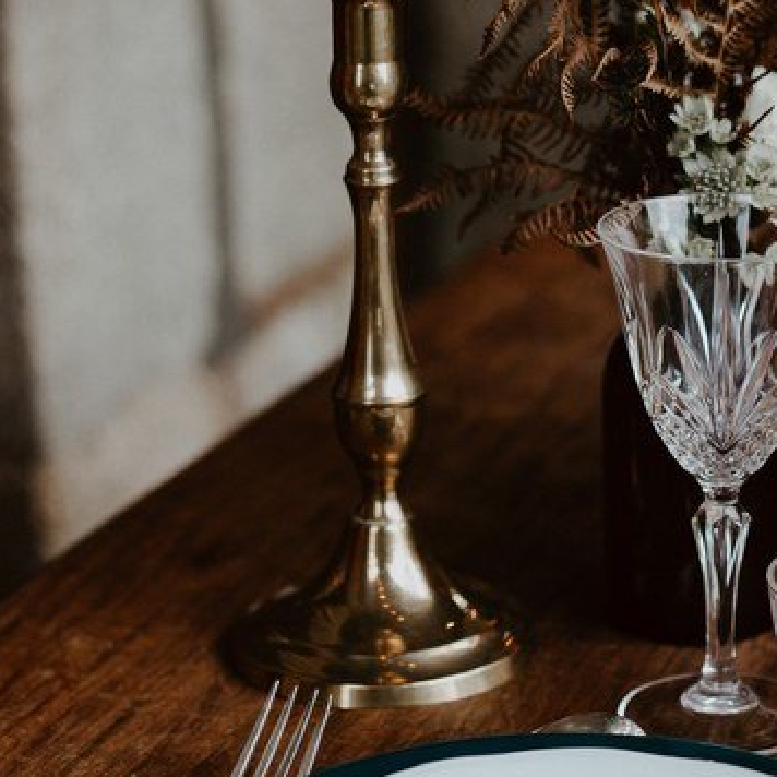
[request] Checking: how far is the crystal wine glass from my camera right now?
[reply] 1.27 m
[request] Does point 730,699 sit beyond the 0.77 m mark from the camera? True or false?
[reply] True
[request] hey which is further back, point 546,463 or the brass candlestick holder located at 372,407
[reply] Point 546,463
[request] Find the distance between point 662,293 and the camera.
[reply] 1.26 m
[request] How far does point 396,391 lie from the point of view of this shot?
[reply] 1.33 m
